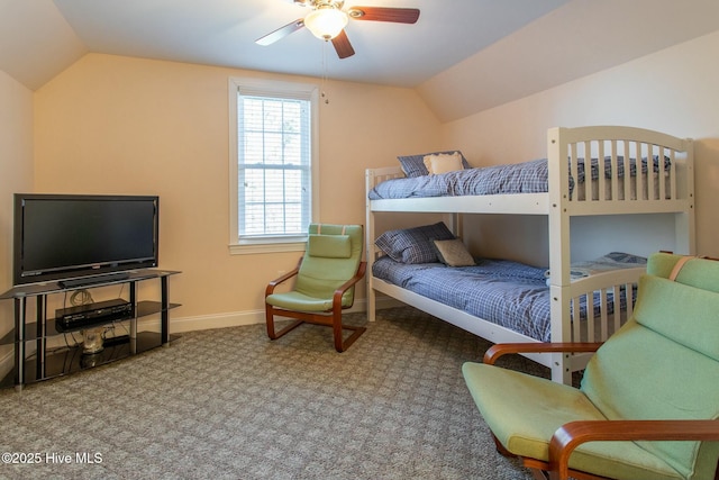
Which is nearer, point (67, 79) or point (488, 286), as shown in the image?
point (488, 286)

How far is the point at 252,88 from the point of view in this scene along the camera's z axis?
3.72 meters

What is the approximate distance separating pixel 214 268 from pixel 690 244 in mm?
3639

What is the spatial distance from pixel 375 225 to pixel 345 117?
1.22m

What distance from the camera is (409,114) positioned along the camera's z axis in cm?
443

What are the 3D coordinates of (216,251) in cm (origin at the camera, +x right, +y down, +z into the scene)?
(-138, 11, 367)

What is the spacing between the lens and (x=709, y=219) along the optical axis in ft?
7.36

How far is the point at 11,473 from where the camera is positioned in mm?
1621

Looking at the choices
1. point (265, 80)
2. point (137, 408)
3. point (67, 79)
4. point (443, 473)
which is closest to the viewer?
point (443, 473)

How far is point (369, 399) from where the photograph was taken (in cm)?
224

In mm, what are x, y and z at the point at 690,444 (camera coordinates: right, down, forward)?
(1001, 619, 1155)

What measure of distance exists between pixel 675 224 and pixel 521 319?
3.91 ft

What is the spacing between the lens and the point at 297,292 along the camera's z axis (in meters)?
3.58

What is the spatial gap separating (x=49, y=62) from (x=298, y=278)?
257cm

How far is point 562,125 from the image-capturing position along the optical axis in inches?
122

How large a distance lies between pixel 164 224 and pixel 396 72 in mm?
2655

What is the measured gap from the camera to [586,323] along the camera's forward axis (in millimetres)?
1929

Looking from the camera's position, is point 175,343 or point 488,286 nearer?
point 488,286

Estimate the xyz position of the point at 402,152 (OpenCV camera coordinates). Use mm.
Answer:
(501, -1015, 4422)

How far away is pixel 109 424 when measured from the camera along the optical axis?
201 centimetres

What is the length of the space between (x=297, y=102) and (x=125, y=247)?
6.97 ft

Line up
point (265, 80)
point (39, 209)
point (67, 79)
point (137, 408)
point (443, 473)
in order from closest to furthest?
point (443, 473)
point (137, 408)
point (39, 209)
point (67, 79)
point (265, 80)

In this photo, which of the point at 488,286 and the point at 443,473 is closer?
the point at 443,473
